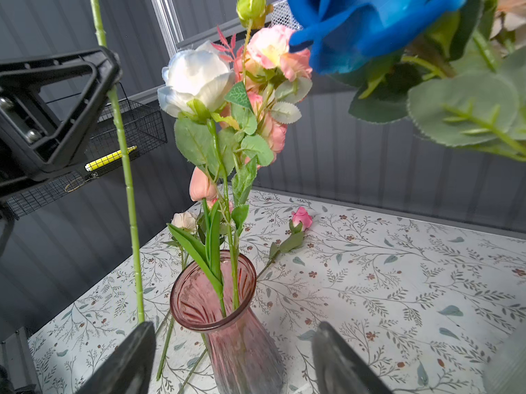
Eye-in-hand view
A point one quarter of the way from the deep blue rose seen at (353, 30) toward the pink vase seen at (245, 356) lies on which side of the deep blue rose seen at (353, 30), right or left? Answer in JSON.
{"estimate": "left"}
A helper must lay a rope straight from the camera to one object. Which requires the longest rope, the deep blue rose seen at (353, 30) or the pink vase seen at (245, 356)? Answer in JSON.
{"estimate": "the pink vase"}
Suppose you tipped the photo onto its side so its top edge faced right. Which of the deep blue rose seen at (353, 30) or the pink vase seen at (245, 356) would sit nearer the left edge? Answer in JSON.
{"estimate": "the pink vase"}
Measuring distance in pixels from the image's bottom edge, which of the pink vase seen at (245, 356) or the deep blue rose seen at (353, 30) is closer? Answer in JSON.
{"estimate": "the pink vase"}
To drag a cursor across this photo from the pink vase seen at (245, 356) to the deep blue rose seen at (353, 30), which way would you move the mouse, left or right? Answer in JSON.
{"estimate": "right"}
